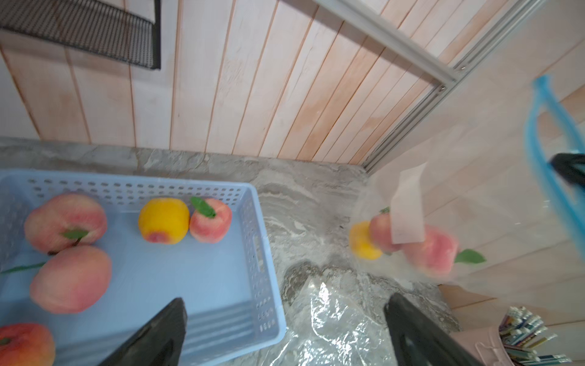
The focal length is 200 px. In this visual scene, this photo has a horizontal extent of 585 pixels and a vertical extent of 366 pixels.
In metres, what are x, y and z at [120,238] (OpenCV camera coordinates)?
(-0.271, 0.077, 0.332)

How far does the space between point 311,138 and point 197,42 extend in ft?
1.196

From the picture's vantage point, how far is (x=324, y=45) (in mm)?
418

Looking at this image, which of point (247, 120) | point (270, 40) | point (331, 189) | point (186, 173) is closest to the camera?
point (270, 40)

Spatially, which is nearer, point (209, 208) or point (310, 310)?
point (209, 208)

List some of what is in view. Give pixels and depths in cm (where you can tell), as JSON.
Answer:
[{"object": "yellow fruit", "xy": [362, 242]}, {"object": "blue basket", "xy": [265, 253], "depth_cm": 33.8}, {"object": "leafy pink peach", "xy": [210, 220], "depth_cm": 34.8}]

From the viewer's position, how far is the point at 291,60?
0.420 m

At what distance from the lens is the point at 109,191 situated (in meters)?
0.318

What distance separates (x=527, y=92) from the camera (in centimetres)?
48.4

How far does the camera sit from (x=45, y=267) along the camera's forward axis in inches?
9.12

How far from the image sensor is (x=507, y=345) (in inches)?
16.54

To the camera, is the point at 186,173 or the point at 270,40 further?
the point at 186,173

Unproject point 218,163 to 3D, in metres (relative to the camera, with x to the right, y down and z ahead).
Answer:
(-0.171, -0.056, 0.509)

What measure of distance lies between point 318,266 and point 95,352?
0.373 m

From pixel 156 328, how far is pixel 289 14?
437mm

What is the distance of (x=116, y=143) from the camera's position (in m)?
0.417

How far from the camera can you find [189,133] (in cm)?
45.9

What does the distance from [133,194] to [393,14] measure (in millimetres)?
582
